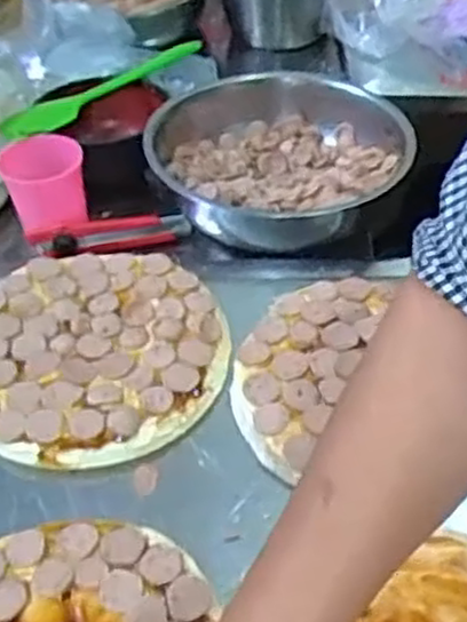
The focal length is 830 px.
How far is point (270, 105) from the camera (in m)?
0.818
